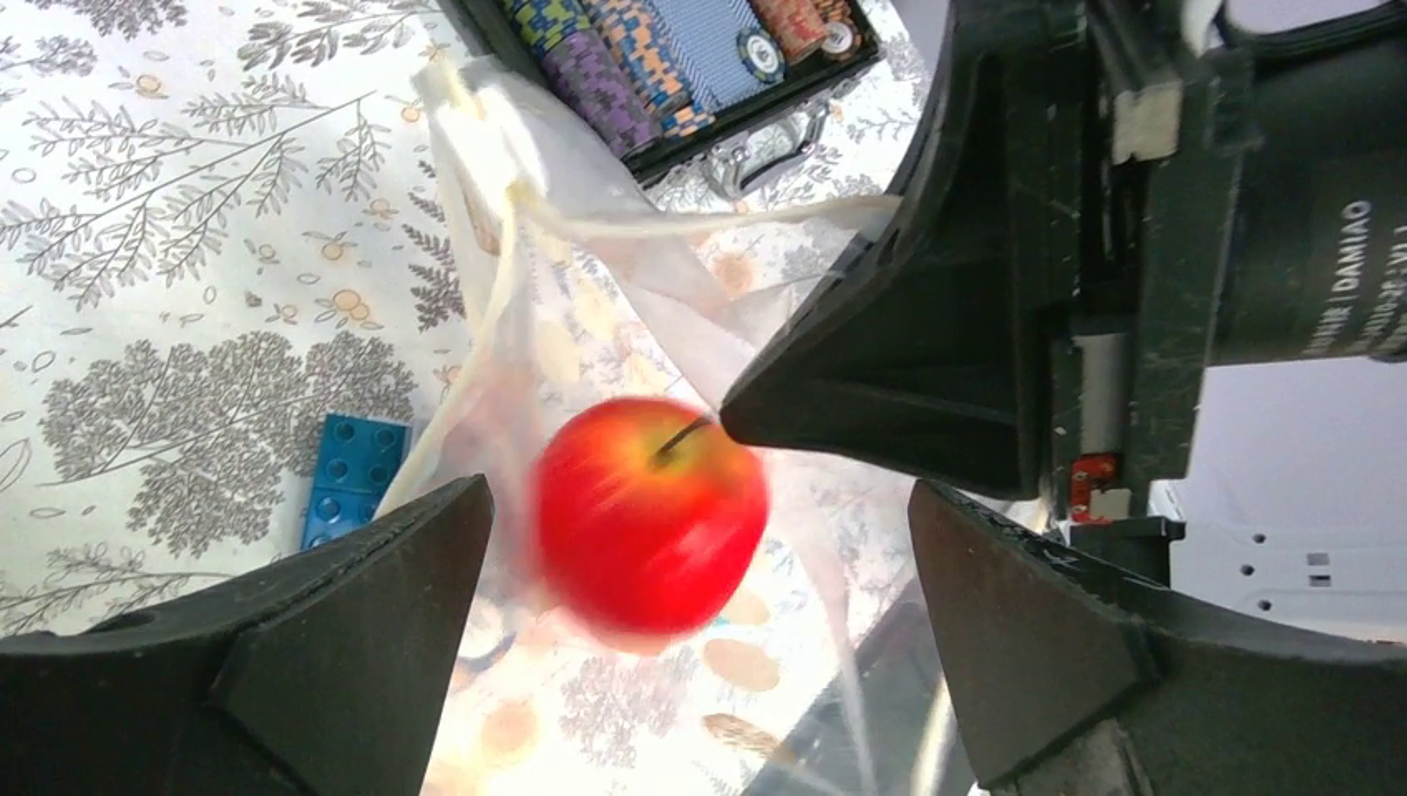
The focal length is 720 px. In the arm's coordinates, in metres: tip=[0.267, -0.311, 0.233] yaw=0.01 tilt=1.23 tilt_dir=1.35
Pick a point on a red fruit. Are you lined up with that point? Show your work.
Red fruit: pixel (652, 488)
Going straight down, the gripper lands at: (543, 535)
Gap right in the picture: about 0.025 m
Gap up in the picture: about 0.014 m
Picture right, in the arm's axes = (cos(yaw), sin(yaw)) = (cos(0.01), sin(0.01)) = (1.000, 0.010)
Picture up, in the arm's axes = (-sin(yaw), cos(yaw)) = (-0.010, 1.000)
Move = gap right * picture right + gap up * picture up = 0.025 * (1.000, 0.010) + 0.014 * (-0.010, 1.000) = (0.025, 0.014) m
Goal = tip + move = (0.267, -0.311) + (0.025, 0.014) = (0.292, -0.297) m
Distance to move = sqrt(0.025^2 + 0.014^2) = 0.029 m
Lined up (within 0.02 m)? 0.029 >= 0.02, so no
